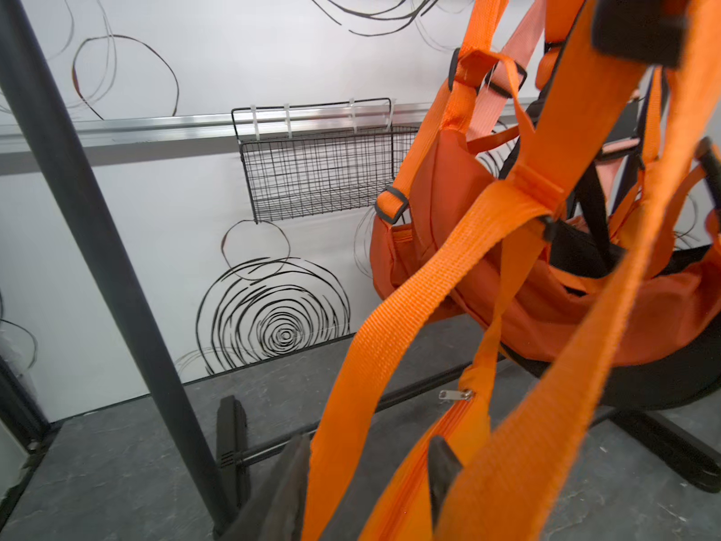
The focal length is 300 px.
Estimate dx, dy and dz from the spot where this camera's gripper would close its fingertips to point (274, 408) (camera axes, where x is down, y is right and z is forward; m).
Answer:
(0.169, -0.149, 0.422)

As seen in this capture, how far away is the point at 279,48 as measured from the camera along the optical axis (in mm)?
473

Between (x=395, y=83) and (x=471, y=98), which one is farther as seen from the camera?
(x=395, y=83)

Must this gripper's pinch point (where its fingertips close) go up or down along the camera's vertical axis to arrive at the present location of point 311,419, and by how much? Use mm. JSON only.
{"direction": "down", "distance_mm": 176}

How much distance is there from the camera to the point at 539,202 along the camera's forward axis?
0.445 ft

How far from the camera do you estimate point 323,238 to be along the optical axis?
0.624m

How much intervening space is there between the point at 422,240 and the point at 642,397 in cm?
24.5

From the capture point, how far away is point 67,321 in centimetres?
52.1

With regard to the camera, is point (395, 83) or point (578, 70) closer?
point (578, 70)

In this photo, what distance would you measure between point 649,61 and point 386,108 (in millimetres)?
483

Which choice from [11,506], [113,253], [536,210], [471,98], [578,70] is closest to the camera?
[578,70]

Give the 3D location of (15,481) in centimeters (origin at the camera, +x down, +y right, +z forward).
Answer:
(31.3, -54.6, 48.8)

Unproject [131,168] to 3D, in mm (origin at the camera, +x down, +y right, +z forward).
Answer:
(-145, -348, 471)

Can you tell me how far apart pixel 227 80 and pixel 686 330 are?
23.80 inches

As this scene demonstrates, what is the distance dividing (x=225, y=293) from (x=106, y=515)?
33.0 centimetres

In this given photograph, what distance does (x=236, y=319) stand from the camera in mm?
620

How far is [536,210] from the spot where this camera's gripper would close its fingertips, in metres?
0.114

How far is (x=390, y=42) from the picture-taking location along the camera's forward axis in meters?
0.520

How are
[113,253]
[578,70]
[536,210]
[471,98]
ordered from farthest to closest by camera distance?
[471,98] → [113,253] → [536,210] → [578,70]

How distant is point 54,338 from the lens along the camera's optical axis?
52.3 cm

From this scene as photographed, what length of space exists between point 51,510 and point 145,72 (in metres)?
0.565

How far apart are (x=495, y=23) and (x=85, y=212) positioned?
12.52 inches

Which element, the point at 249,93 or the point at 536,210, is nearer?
the point at 536,210

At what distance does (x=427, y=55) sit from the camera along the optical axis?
549 mm

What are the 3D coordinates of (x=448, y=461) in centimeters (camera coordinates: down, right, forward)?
(4.7, 2.3, 7.8)

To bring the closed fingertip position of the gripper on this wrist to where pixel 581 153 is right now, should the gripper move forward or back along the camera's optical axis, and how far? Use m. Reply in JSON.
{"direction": "forward", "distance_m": 0.024}

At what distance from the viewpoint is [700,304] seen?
23.0 cm
